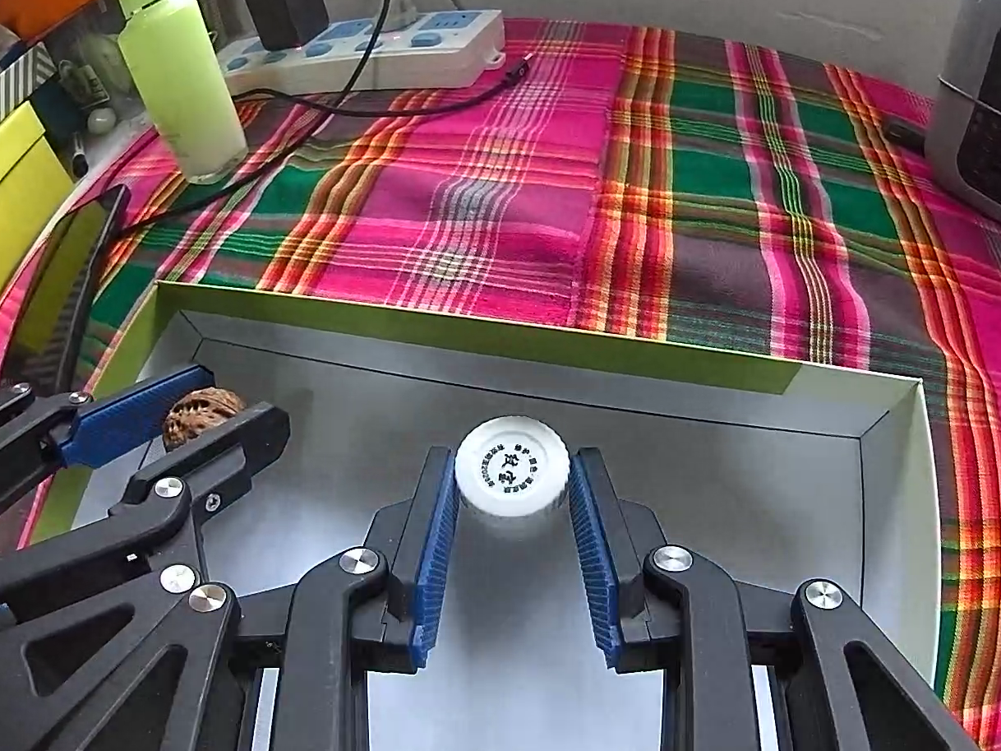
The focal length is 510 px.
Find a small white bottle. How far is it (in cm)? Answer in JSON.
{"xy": [513, 471], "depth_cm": 11.3}
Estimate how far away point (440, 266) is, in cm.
18.3
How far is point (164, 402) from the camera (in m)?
0.130
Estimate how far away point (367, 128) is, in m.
0.250
